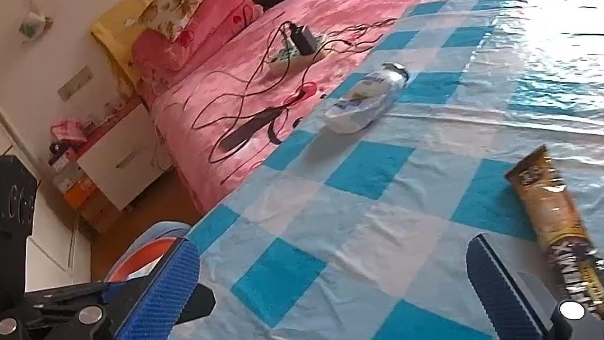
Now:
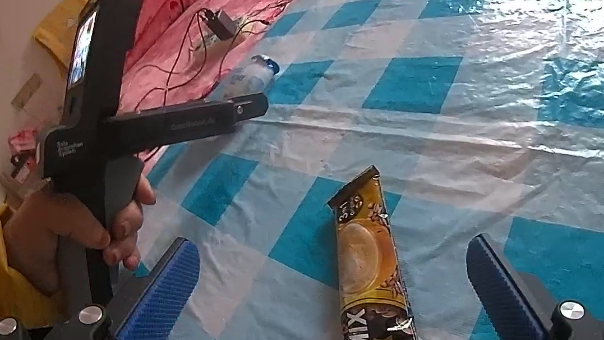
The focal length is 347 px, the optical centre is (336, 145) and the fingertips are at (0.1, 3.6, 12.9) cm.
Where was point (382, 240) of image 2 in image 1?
[566, 194]
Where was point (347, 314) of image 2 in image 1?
[553, 247]
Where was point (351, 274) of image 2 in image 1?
[548, 218]
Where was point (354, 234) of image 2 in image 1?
[542, 191]
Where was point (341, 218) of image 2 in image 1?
[525, 182]
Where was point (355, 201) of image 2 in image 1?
[535, 169]
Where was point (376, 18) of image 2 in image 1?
[494, 42]
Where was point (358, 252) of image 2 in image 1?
[551, 202]
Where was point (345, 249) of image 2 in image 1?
[536, 202]
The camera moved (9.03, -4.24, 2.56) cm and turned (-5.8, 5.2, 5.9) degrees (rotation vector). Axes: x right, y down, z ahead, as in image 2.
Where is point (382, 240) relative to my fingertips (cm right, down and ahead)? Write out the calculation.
In image 1: (566, 194)
Lens distortion: too large to triangulate
Estimated depth: about 14.2 cm
Right of the camera: about 2.0 cm
Down from the camera: about 4.0 cm
Offset = (right, down, depth) - fingertips = (2.0, 4.0, 14.2) - (0.1, 3.6, 12.9) = (1.9, 0.4, 1.3) cm
Between the fingers? maybe
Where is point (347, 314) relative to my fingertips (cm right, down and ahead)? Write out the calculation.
In image 1: (553, 247)
Lens distortion: too large to triangulate
Estimated depth: about 12.4 cm
Right of the camera: about 0.5 cm
Down from the camera: about 6.6 cm
Offset = (right, down, depth) - fingertips = (0.5, 6.6, 12.4) - (0.1, 3.6, 12.9) = (0.4, 3.0, -0.5) cm
Between the fingers? no
